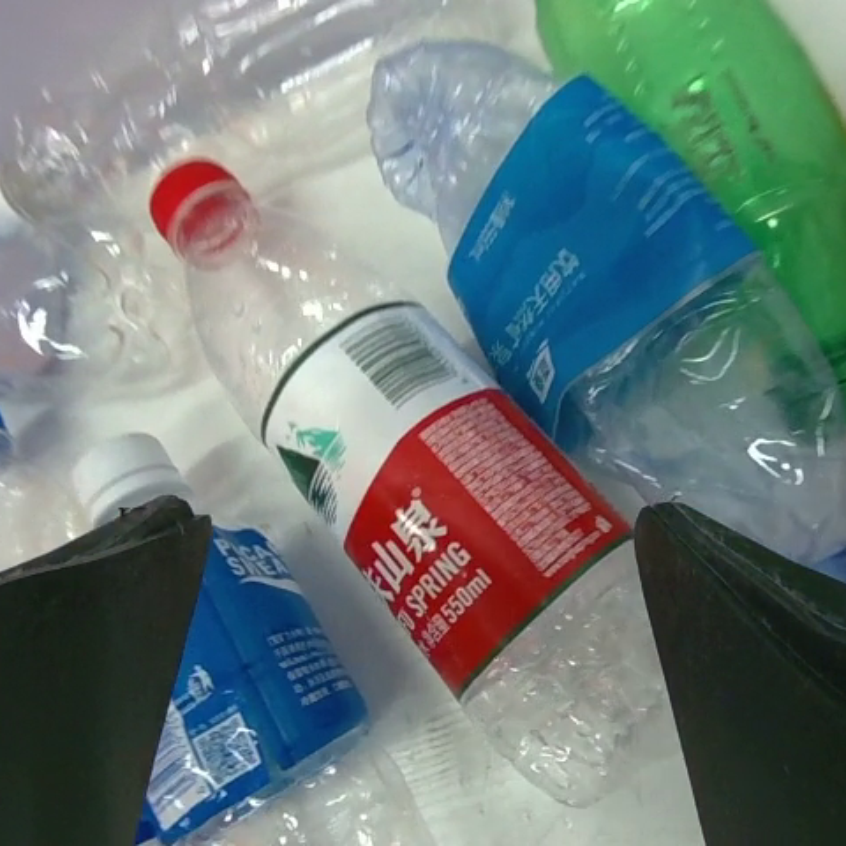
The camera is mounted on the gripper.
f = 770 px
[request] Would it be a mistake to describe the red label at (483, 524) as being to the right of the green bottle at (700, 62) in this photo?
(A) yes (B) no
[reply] (A) yes
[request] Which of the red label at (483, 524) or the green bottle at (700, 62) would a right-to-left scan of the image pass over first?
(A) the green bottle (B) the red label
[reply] (A) the green bottle
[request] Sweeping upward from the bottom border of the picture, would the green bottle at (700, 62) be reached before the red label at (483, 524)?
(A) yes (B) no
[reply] (B) no
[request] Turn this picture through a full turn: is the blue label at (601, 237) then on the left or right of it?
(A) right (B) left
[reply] (A) right
